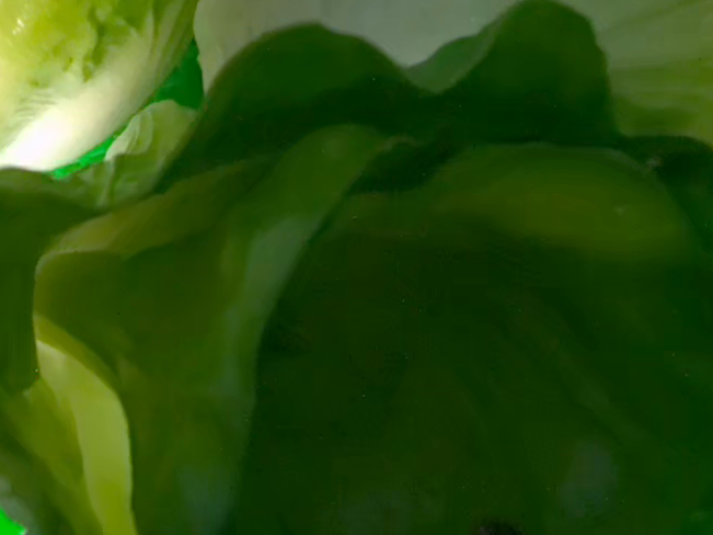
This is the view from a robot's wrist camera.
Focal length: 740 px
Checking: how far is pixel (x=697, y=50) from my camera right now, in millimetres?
134

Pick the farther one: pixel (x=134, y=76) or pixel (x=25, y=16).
pixel (x=134, y=76)

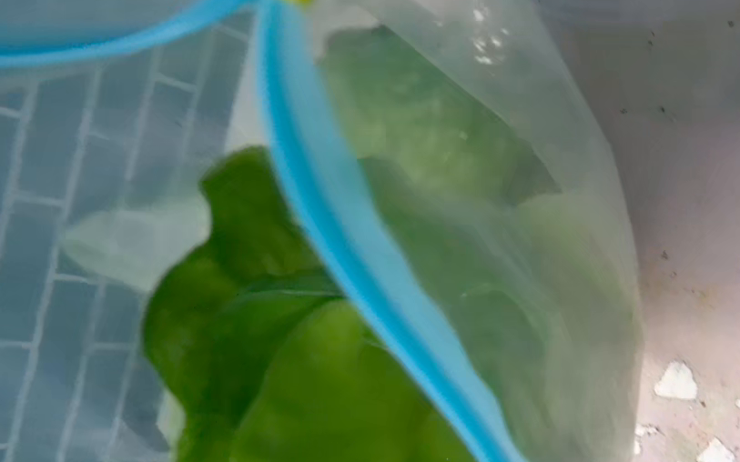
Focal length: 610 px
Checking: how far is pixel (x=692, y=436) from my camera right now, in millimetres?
245

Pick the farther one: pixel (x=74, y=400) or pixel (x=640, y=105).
pixel (x=74, y=400)

